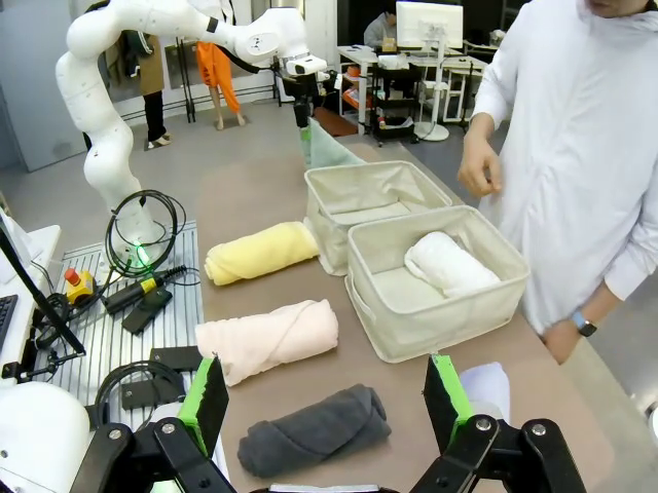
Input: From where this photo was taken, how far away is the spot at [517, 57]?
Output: 0.62 meters.
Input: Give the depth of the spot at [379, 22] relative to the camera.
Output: 3.45 meters.
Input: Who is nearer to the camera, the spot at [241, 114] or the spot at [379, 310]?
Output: The spot at [379, 310].
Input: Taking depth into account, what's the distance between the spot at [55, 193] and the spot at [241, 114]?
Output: 2.06 meters.
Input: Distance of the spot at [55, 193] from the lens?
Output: 2.84 meters.
